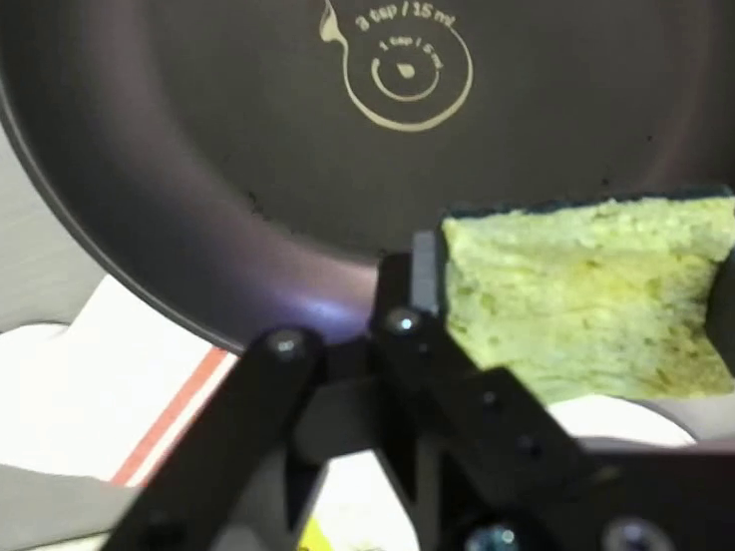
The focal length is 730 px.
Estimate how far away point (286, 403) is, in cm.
10.2
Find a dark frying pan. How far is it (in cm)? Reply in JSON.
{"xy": [335, 33], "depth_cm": 31.2}
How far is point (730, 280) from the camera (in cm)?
15.2
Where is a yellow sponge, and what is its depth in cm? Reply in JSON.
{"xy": [578, 282], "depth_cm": 15.7}
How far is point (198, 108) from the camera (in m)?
0.331
